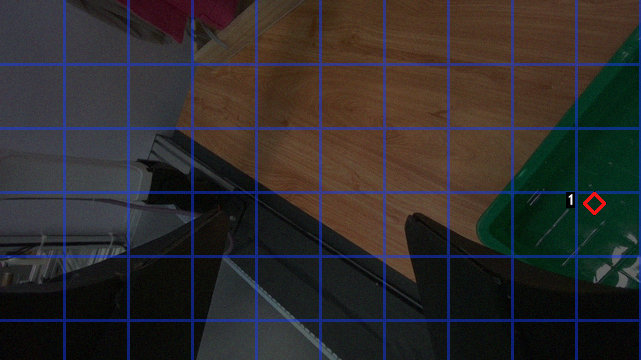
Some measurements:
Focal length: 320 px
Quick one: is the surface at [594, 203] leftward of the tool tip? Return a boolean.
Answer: False
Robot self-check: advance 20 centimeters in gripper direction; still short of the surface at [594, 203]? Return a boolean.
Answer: False
